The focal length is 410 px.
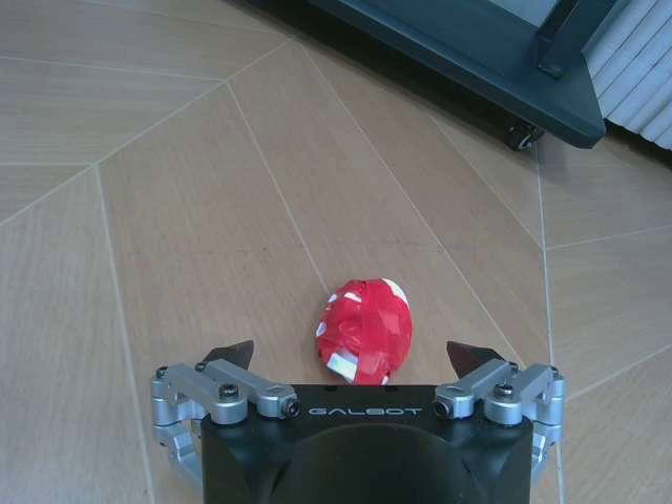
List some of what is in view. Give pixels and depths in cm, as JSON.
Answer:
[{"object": "wood floor", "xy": [159, 210], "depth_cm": 31.0}]

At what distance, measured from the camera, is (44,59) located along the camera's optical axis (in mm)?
374

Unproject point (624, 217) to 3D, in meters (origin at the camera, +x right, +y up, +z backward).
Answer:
(0.423, 0.054, -0.586)

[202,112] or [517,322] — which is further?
[202,112]

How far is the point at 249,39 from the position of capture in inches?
21.25

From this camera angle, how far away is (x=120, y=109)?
14.45 inches

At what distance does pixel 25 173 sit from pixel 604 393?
1.601ft

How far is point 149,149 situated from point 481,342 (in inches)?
12.67

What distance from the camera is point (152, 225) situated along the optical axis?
0.982 feet

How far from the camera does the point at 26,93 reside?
1.113ft

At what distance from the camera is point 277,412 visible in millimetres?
123

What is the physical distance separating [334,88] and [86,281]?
1.301 ft

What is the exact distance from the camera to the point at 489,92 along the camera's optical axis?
1.714 feet

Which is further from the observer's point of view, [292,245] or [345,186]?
[345,186]

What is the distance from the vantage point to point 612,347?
15.38 inches

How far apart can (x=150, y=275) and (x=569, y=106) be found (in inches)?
21.48

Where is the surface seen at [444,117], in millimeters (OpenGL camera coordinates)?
(165, 201, -593)

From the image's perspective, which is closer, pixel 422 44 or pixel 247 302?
pixel 247 302
